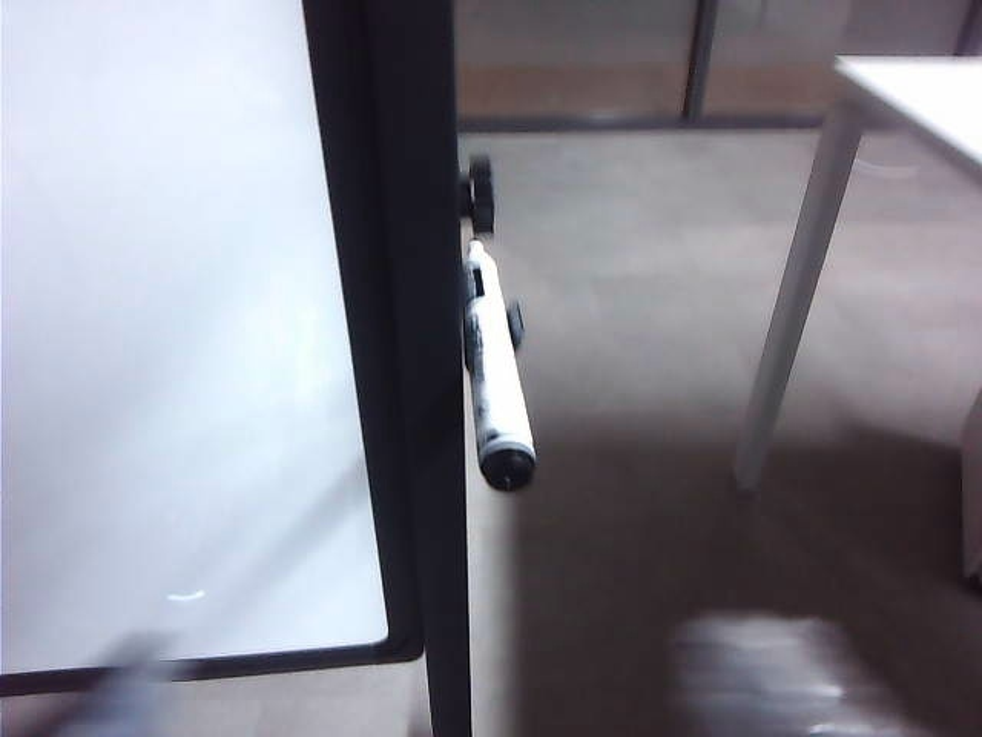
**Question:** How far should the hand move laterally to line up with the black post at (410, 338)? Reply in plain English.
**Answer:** Measured sideways from the fingers, the position of the black post at (410, 338) is 2.1 cm left.

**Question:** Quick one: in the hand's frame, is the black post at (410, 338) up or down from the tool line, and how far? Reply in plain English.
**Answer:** The gripper's vertical error to the black post at (410, 338), expressed in its own frame, is 2.3 cm down.

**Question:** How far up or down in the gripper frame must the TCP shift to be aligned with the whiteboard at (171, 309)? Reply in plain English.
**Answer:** The up/down offset of the whiteboard at (171, 309) from the tool axis, in the tool frame, is 2.2 cm down.

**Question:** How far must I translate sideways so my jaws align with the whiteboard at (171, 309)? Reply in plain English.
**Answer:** Taken left-right from the claw, the whiteboard at (171, 309) is located 10.1 cm left.

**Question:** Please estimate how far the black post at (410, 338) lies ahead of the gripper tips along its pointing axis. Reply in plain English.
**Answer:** The forward distance from the fingertips along the approach axis to the black post at (410, 338) is 12.4 cm.

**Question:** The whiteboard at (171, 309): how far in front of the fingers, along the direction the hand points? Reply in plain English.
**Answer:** The remaining forward travel before the fingers are even with the whiteboard at (171, 309) is 14.0 cm.

